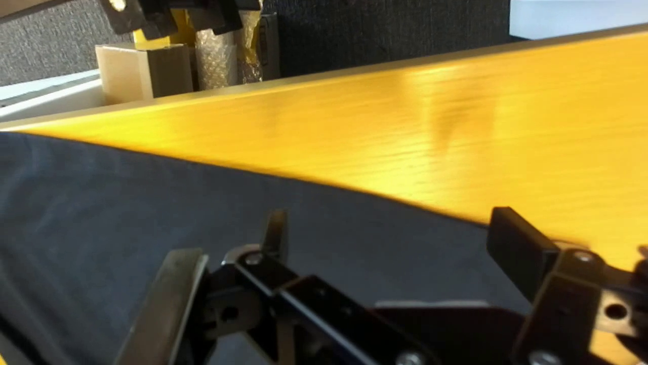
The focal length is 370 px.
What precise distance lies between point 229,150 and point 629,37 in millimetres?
217

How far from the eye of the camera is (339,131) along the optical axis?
21.3 cm

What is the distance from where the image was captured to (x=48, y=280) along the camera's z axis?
0.285 metres

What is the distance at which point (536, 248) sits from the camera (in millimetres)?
127

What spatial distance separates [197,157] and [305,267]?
0.337 ft

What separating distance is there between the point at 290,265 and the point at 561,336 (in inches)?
7.78

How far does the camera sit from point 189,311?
91 millimetres

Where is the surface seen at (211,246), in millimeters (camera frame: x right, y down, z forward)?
(-77, 44, 256)

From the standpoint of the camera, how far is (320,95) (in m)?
0.205

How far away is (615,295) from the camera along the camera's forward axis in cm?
11.1

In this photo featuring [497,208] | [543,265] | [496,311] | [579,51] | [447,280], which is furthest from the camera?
[447,280]

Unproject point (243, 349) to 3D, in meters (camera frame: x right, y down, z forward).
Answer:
(-0.062, 0.131, 0.291)

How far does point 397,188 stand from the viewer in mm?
226

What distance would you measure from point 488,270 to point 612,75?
0.429 ft

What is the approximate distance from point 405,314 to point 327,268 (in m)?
0.167

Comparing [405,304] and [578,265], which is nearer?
[578,265]

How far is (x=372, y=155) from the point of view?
0.716 feet

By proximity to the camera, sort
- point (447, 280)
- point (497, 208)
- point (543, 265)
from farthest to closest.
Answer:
point (447, 280)
point (497, 208)
point (543, 265)

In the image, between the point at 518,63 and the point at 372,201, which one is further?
the point at 372,201

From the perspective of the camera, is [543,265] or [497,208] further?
[497,208]

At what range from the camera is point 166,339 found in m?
0.082

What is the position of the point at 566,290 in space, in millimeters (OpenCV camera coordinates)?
(61, 27, 92)

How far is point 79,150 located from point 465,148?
234 mm
